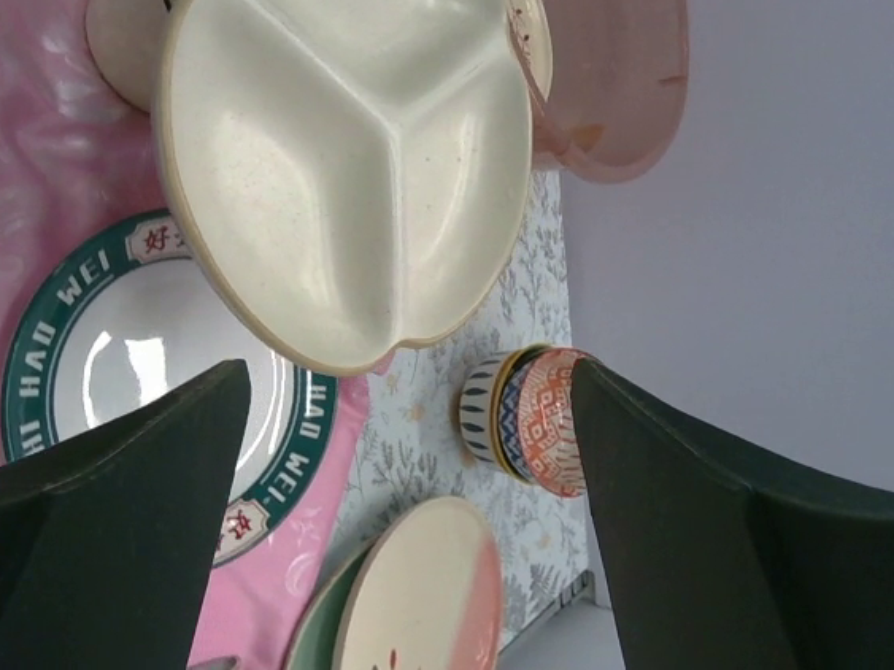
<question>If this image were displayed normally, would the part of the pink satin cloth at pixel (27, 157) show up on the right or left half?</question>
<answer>left</answer>
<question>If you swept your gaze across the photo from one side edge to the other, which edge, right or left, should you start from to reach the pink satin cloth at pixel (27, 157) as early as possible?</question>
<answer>left</answer>
